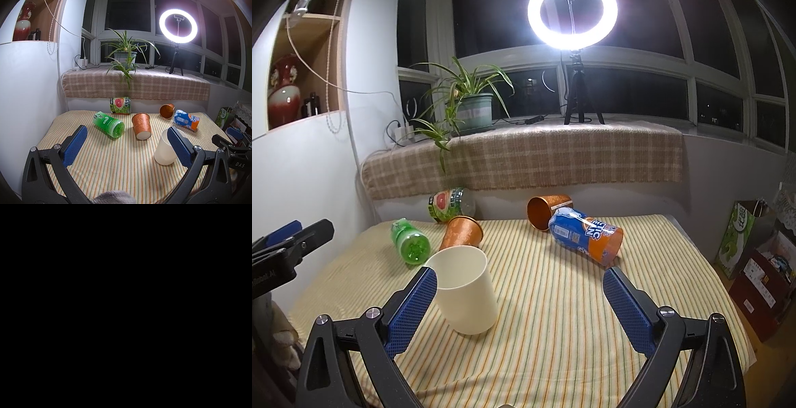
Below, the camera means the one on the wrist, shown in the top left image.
(1) What depth would a depth sensor at the camera report for point (x=79, y=53)?
Solution: 63.9 cm.
(2) I want the one farther from the camera, point (x=136, y=125) or the striped table located at (x=118, y=160).
Solution: Point (x=136, y=125).
(3) Which of these two is further from the camera: the checked ledge located at (x=142, y=84), the green bottle located at (x=108, y=124)?
Solution: The checked ledge.
(4) quick check: point (x=69, y=142) or the grapefruit-label bottle located at (x=120, y=105) closer to cam?
Solution: Point (x=69, y=142).
(5) More than 24 cm between the camera and point (x=50, y=58)? Answer yes or no.
Solution: Yes.
(6) Depth estimate for the blue-orange bottle located at (x=186, y=120), please.
Solution: 34.8 cm.
